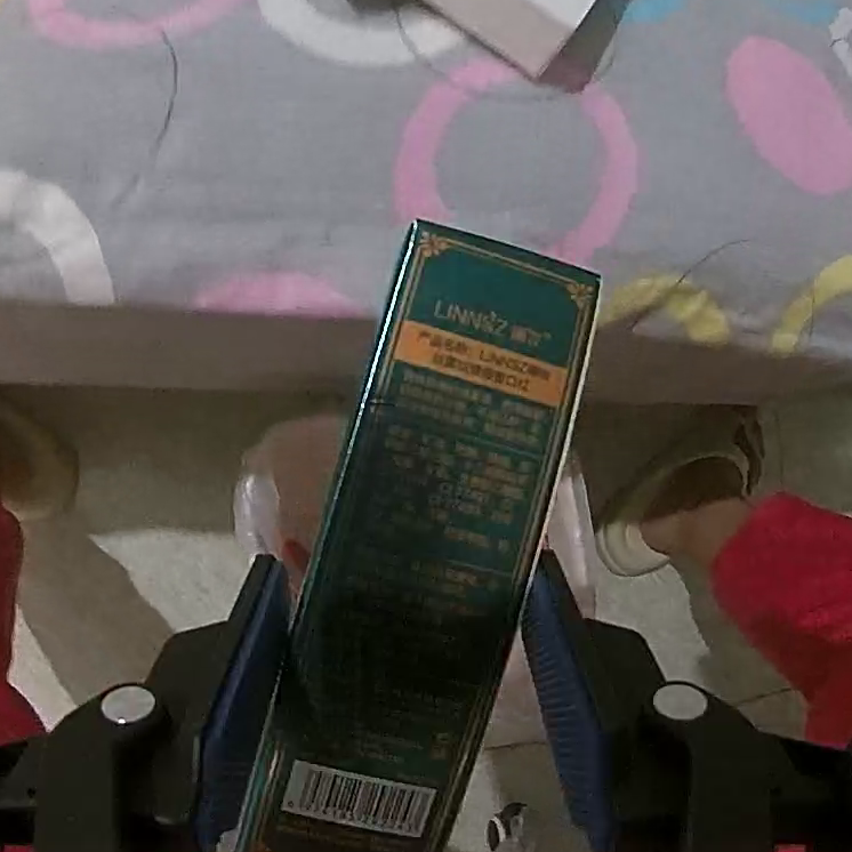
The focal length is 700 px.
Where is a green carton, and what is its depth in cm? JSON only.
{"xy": [424, 541], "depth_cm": 10.8}
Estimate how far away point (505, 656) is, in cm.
10.7
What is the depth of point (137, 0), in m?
0.238
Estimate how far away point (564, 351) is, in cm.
11.4
